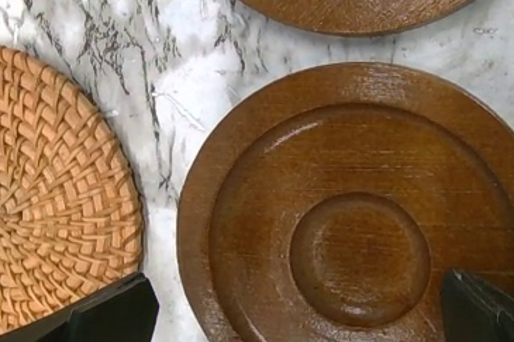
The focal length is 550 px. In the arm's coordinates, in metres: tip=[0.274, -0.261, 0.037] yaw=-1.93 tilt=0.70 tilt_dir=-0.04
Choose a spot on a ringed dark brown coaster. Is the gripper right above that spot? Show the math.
Ringed dark brown coaster: at (354, 180)
Going straight down, the gripper lands at: (311, 267)
Gap right in the picture ~ 0.013 m
Gap up in the picture ~ 0.026 m
Picture right, in the arm's axes = (cos(yaw), sin(yaw)) = (cos(-1.93), sin(-1.93)) = (-0.352, -0.936)
Picture up, in the arm's axes = (-sin(yaw), cos(yaw)) = (0.936, -0.352)
Move = gap right * picture right + gap up * picture up = 0.013 * (-0.352, -0.936) + 0.026 * (0.936, -0.352) = (0.020, -0.021) m
New position = tip + move = (0.274, -0.261) + (0.020, -0.021) = (0.294, -0.282) m
Length of the move = sqrt(0.020**2 + (-0.021)**2) = 0.029 m
Lined up (within 0.02 m)? 0.029 >= 0.02, so no
